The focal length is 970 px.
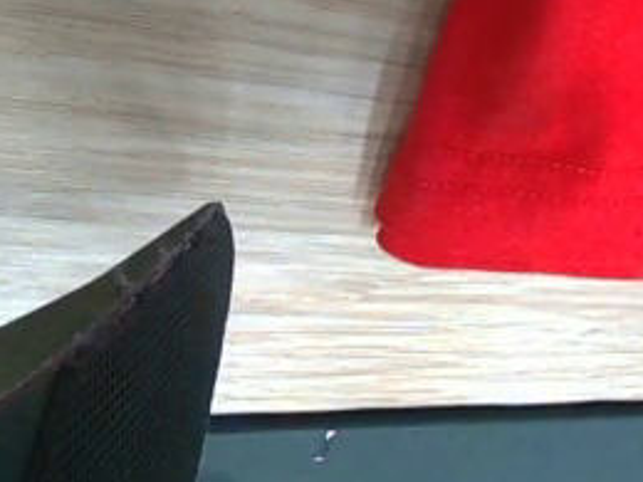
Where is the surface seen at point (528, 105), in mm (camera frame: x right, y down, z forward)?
(35, -23, 162)

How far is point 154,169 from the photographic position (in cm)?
16.1

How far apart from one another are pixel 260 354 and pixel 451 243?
43 mm

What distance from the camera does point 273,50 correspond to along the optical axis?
153mm

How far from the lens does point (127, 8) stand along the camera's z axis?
0.470ft

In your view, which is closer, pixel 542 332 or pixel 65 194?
pixel 65 194

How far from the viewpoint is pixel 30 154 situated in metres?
0.154

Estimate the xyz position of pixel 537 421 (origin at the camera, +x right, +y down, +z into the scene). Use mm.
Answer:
(50, 42, 226)

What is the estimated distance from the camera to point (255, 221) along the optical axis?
0.172 m

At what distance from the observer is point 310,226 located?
17.6 centimetres

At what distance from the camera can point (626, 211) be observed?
0.181m

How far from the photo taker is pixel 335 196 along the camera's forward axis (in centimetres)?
17.4

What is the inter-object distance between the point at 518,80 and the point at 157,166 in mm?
60

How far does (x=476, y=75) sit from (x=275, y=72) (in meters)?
0.033

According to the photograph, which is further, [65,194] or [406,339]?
[406,339]

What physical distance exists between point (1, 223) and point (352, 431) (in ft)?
0.283

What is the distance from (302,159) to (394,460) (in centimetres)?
8.3

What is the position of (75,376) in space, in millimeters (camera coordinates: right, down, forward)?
(-22, 12, 94)

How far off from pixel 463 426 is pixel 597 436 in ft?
0.129

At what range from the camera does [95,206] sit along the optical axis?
0.162 meters
